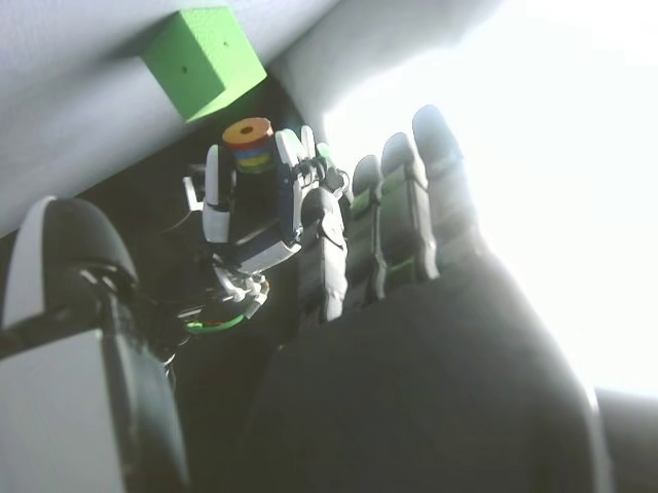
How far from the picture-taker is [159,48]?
0.26 meters

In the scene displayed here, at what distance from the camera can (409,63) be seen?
46.4 centimetres

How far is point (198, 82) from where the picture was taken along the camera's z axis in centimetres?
26.4

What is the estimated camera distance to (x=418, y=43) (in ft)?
1.46
